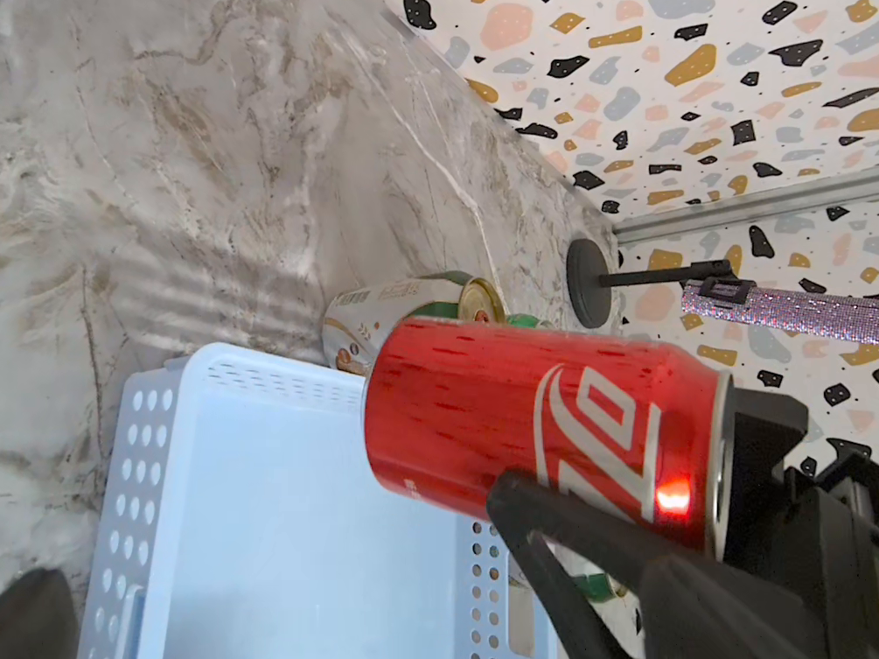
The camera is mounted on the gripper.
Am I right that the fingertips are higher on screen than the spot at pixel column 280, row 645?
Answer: Yep.
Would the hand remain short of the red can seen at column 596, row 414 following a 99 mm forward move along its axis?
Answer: Nope.
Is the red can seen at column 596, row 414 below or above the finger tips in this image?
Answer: Above.
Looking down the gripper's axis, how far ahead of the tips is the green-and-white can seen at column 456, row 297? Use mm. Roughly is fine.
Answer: 238
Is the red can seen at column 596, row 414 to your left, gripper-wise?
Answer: Nope.
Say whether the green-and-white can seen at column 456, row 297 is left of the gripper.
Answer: Nope.
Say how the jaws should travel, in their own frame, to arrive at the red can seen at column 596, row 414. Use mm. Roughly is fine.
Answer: 67 right, 22 down, 66 forward
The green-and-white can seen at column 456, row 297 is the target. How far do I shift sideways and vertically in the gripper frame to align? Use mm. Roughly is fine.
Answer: 59 right, 87 down
